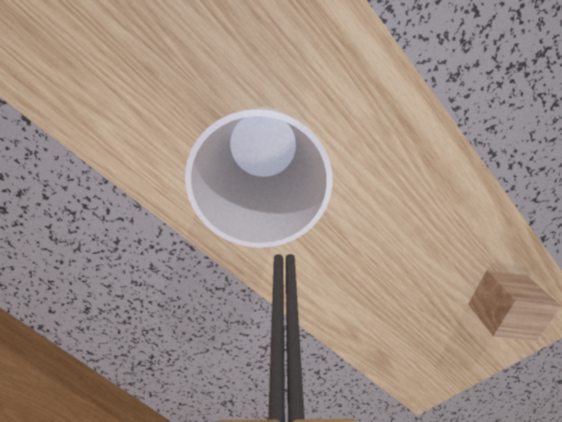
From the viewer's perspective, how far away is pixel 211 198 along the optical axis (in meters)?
0.20

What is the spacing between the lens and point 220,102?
23.8 cm

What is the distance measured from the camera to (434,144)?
255 mm

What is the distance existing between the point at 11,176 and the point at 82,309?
0.459 ft

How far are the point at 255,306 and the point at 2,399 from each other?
41.0cm

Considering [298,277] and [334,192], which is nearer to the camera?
[334,192]

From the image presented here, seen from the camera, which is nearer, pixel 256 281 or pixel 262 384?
pixel 256 281

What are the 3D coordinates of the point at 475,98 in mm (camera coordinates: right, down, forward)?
(143, -82, 242)

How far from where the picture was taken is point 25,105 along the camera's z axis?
23.6cm

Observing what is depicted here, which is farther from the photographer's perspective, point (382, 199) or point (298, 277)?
point (298, 277)

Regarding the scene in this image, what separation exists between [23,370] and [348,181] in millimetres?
554

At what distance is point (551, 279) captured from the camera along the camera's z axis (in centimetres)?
31.7

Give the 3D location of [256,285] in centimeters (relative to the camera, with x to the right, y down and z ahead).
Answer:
(-2.3, 7.0, 31.2)

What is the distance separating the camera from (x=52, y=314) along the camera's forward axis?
1.061 ft

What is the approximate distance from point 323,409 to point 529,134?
1.184 ft

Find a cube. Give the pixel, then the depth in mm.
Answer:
(513, 306), 275 mm

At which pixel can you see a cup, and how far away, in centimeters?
(258, 178), 25.7 centimeters

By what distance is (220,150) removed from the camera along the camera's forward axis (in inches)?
8.81

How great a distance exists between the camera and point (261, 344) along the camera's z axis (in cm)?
34.8
